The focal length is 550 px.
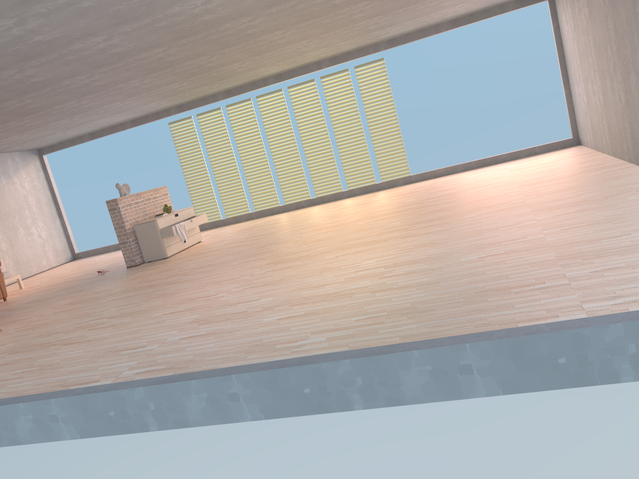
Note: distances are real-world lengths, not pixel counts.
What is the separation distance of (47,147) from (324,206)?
6.27 meters

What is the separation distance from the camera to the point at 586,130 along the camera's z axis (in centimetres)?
824

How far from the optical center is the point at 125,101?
8.65 meters

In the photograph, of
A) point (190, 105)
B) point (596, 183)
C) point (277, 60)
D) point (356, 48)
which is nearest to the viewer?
point (596, 183)

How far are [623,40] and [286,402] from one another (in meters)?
5.06

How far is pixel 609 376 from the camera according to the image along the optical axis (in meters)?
2.08

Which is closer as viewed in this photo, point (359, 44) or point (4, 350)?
point (4, 350)

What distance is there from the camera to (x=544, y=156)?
8737mm

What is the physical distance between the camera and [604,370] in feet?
6.82

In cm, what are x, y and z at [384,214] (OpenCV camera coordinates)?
(82, -31, 703)

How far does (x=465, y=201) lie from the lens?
252 inches

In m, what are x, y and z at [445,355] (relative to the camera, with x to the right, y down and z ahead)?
(0.51, 0.47, 2.23)

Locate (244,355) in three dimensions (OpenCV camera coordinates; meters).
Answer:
(-0.42, 0.66, 3.15)

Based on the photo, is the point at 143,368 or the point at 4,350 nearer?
the point at 143,368

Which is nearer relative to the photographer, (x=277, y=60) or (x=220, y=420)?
(x=220, y=420)

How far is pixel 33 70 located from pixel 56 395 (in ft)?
12.9

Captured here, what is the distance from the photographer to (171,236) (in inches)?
335

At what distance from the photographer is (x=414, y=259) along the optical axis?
4.34m

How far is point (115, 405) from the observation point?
8.98 feet

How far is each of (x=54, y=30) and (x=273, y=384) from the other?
3646 mm

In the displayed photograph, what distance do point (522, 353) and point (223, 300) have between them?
295 cm

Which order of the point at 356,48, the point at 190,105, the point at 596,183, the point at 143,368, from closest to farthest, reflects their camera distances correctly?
the point at 143,368 < the point at 596,183 < the point at 356,48 < the point at 190,105

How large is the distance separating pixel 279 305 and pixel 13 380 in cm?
194
